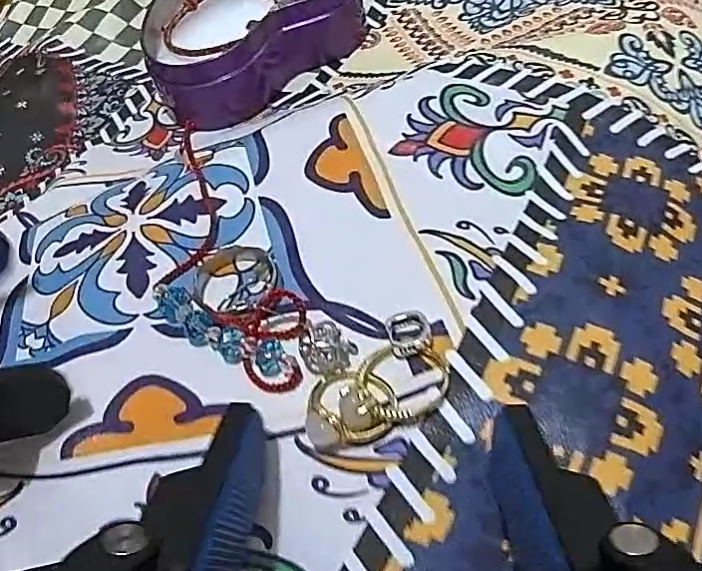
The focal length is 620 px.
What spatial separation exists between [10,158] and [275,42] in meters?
0.134

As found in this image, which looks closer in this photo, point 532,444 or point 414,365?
point 532,444

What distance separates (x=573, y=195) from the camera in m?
0.171

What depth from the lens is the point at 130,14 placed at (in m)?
0.309

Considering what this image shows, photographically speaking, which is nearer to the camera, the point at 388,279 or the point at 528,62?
the point at 388,279

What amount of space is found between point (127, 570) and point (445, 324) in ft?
0.302

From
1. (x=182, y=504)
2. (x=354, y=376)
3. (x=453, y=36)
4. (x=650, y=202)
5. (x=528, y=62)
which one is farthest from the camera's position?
(x=453, y=36)

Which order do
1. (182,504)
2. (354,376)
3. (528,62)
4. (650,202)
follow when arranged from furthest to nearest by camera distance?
(528,62) > (650,202) > (354,376) > (182,504)

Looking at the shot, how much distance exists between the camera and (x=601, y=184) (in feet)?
0.566

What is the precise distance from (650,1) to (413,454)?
8.33 inches

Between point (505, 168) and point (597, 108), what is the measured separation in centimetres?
4.4

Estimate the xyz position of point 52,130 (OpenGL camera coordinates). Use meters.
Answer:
(-0.144, 0.074, -0.265)

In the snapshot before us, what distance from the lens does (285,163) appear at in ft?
0.589

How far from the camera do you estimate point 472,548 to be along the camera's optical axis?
0.354 feet

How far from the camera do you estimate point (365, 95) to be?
0.647 ft

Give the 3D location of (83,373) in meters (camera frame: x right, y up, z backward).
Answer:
(-0.064, -0.021, -0.137)

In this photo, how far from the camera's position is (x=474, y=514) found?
11.2 centimetres

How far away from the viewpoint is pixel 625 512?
111mm

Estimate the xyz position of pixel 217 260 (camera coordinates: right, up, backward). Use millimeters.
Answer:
(-35, 7, -160)

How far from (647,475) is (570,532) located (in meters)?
0.049

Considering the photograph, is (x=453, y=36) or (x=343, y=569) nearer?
(x=343, y=569)

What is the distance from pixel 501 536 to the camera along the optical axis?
0.109 meters
